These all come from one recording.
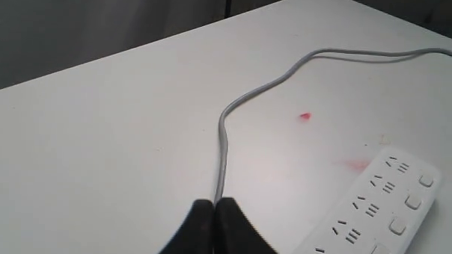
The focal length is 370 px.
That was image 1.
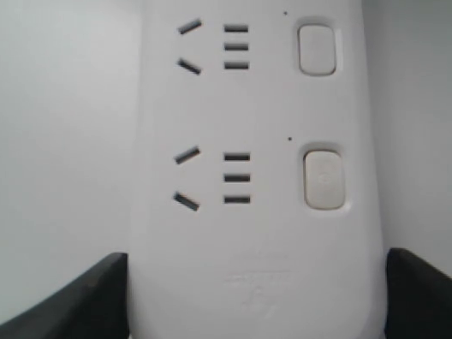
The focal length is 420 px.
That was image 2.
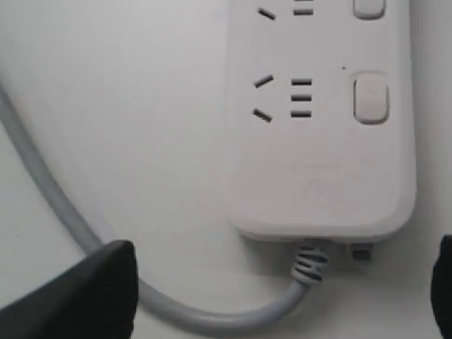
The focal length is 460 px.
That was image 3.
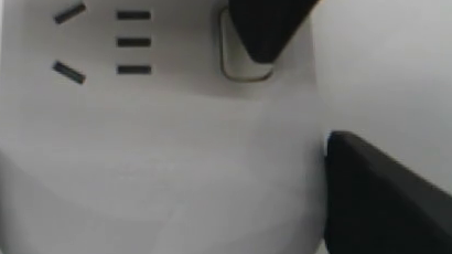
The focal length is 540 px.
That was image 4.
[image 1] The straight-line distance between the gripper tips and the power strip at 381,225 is 27 cm.
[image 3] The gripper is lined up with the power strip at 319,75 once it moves 1 cm to the right and 5 cm up.
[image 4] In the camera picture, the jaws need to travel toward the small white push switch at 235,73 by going up.
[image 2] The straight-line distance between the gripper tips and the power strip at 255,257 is 2 cm.
